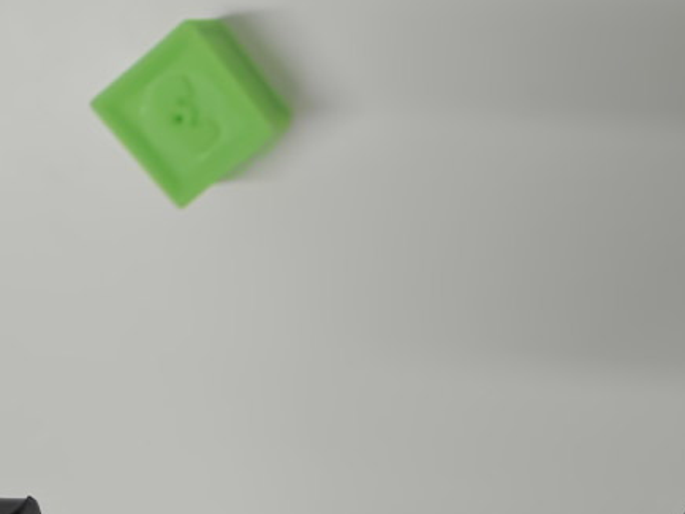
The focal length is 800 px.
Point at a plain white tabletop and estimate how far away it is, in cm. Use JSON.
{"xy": [383, 391], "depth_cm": 42.4}
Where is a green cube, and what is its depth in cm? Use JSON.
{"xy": [193, 113], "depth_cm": 33.1}
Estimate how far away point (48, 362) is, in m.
0.43
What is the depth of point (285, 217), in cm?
39.5
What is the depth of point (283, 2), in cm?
36.1
